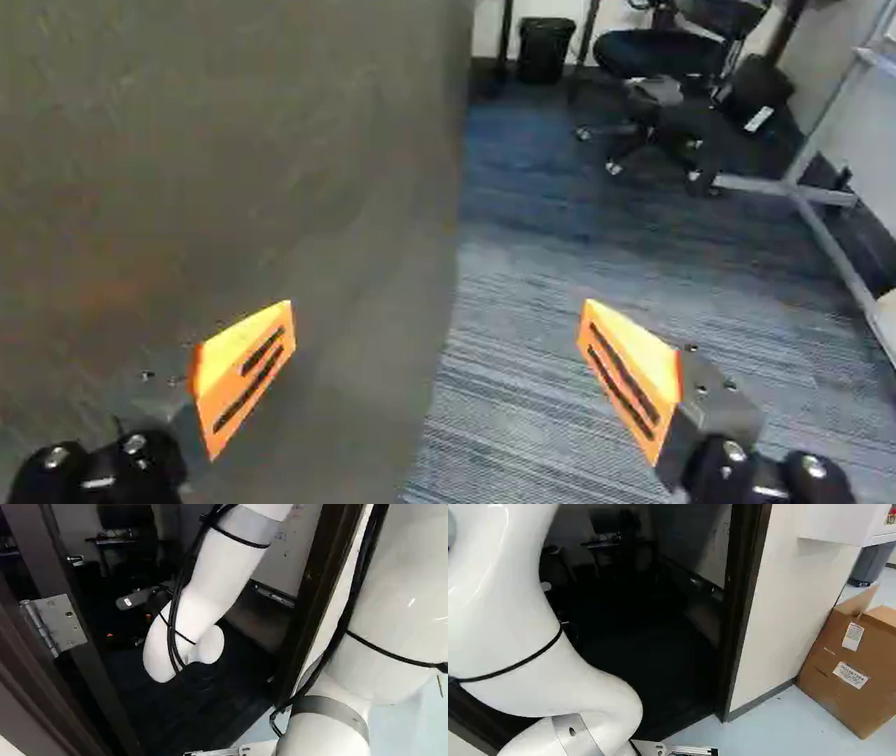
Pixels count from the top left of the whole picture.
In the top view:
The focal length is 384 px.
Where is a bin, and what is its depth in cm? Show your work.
Pixel: (546, 47)
Opposite edges: (519, 50), (567, 53)
Size in the image = sqrt((567 - 519)^2 + (53 - 50)^2) = 48 px
Physical size ≈ 33.5 cm
Distance = focal length * physical size / size in the image = 384 * 33.5 / 48 = 268.0 cm
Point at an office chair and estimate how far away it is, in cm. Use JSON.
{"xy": [687, 38], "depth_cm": 168.4}
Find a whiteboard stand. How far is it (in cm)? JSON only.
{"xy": [829, 239], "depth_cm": 133.1}
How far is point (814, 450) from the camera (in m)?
0.914
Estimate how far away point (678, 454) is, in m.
0.112
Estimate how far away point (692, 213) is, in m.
1.613
